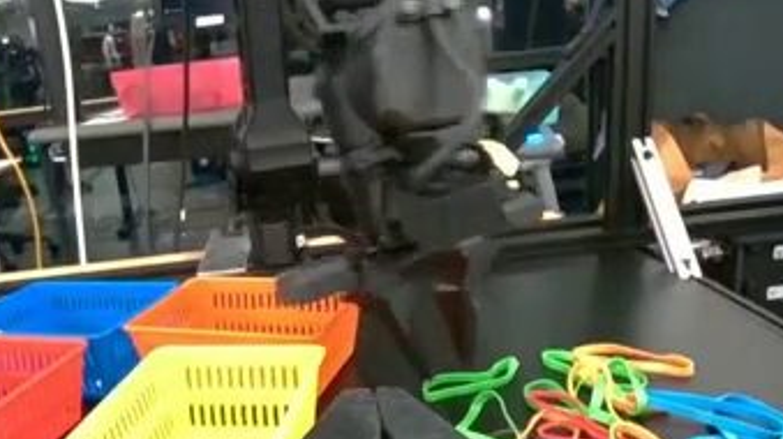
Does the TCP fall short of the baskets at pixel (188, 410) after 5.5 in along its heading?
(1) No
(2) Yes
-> 2
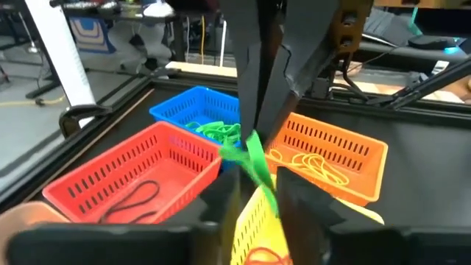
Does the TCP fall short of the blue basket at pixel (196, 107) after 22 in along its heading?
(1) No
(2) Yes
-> 1
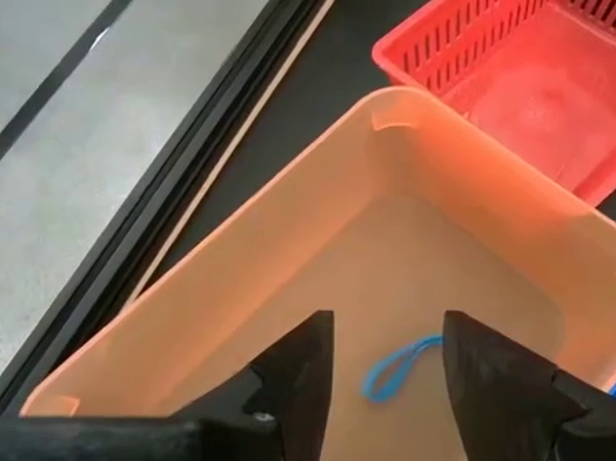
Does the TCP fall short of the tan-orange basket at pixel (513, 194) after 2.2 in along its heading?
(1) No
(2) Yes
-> 2
